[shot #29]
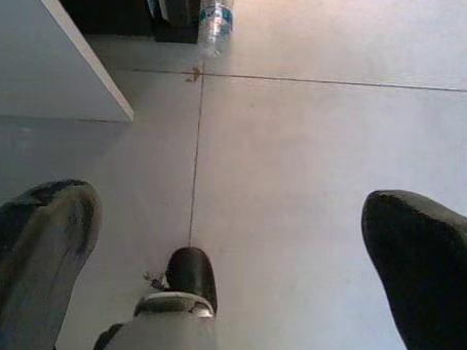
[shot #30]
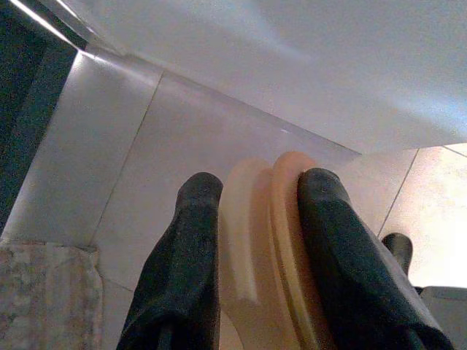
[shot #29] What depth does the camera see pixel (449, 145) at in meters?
0.675
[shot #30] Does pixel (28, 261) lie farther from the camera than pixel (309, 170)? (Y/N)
Y
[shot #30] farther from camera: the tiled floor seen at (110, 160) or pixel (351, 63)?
tiled floor seen at (110, 160)
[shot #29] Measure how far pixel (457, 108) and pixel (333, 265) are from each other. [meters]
0.320
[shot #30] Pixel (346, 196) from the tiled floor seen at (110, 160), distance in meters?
0.663
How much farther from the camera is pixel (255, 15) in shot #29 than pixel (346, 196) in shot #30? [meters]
0.611
